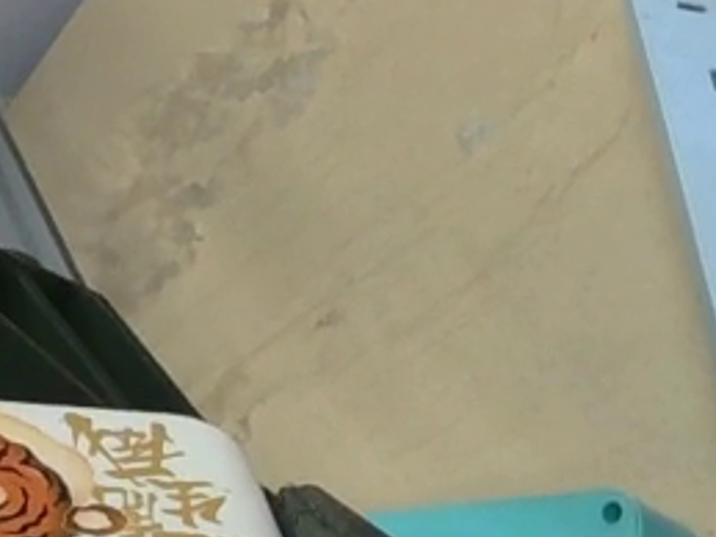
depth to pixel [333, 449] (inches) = 17.7
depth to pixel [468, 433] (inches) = 16.4
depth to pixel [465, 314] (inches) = 17.2
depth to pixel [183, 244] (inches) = 21.8
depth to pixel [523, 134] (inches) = 17.7
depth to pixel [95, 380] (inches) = 7.6
